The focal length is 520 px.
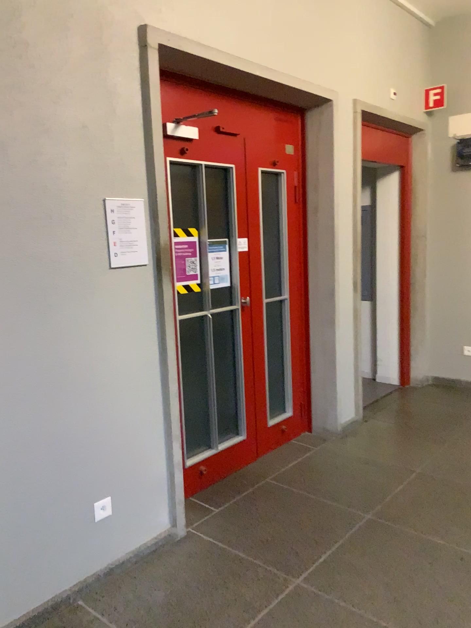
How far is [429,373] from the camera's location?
4938 mm

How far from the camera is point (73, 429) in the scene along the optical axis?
218 cm

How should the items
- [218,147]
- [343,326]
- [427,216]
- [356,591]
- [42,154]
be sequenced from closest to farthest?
[42,154] < [356,591] < [218,147] < [343,326] < [427,216]

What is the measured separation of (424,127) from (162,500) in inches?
155

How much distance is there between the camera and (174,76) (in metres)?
2.70

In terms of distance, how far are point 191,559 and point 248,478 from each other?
0.85 m

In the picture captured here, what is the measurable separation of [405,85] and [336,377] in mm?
2543

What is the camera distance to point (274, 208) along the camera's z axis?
357 centimetres

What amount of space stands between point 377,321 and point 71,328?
11.1ft

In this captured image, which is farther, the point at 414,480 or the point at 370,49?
the point at 370,49

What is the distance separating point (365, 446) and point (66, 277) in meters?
2.48

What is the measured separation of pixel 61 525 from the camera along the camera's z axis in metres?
2.17

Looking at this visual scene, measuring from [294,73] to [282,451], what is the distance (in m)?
2.46

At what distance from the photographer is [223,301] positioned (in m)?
3.17

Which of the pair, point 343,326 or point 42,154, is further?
point 343,326

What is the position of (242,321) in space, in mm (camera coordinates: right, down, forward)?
(53, 91, 3314)

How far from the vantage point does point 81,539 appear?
225 cm

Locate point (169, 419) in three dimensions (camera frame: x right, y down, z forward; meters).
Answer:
(-0.32, 0.55, 2.56)

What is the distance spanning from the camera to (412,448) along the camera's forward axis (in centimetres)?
359

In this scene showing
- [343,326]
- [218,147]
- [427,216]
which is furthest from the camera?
[427,216]

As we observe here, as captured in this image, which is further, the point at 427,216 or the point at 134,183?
the point at 427,216

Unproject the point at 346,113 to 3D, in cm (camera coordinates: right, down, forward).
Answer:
(79, -137, 366)

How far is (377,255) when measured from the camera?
4871 mm
